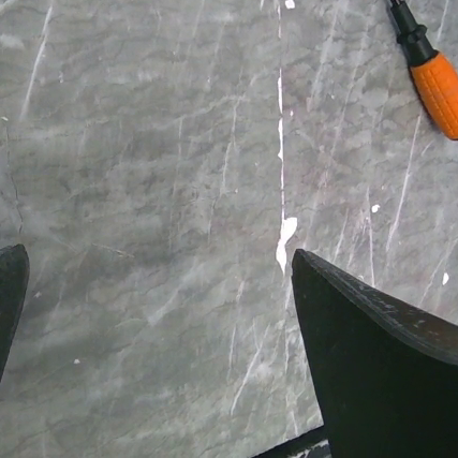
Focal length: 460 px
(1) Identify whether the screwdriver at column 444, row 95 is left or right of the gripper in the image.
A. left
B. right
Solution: B. right
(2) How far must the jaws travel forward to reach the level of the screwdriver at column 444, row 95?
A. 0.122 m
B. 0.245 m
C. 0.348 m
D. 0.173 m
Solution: D. 0.173 m
